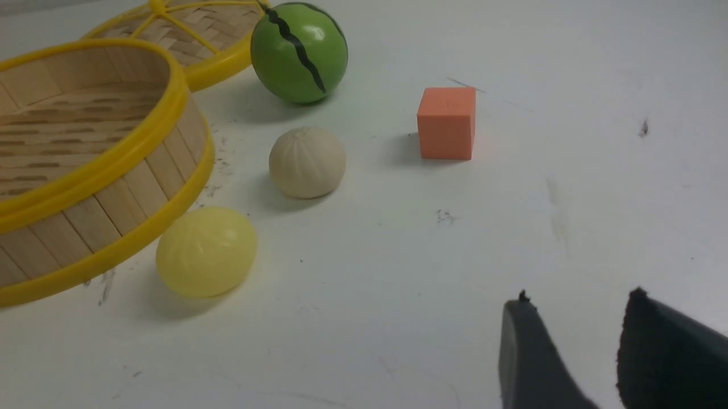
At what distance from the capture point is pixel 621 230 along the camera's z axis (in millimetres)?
287

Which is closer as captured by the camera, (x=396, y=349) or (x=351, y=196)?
(x=396, y=349)

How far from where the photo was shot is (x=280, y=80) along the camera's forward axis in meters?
0.396

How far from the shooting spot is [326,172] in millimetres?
331

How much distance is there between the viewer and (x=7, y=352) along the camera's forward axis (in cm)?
29.2

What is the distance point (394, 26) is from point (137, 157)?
299mm

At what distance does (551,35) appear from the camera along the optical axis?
453 mm

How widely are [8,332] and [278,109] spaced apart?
0.802 feet

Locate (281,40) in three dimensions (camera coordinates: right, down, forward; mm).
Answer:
(-69, -128, 382)

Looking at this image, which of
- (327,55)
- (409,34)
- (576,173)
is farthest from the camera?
(409,34)

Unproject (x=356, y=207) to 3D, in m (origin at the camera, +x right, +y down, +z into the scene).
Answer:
(-0.012, -0.004, 0.334)

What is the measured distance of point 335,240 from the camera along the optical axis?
31.5cm

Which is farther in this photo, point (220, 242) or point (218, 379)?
point (220, 242)

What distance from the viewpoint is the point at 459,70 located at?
1.427 ft

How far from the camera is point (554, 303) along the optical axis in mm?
261

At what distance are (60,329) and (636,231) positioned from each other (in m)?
0.330

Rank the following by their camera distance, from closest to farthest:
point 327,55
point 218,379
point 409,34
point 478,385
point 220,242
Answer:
point 478,385 → point 218,379 → point 220,242 → point 327,55 → point 409,34

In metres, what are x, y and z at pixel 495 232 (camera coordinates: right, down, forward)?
(0.070, 0.011, 0.300)

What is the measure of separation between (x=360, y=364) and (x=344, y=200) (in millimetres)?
122

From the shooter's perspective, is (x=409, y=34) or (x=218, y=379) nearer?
(x=218, y=379)

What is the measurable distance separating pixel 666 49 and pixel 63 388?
47.1 cm

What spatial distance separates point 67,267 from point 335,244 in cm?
16.2

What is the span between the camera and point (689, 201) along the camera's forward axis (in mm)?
294
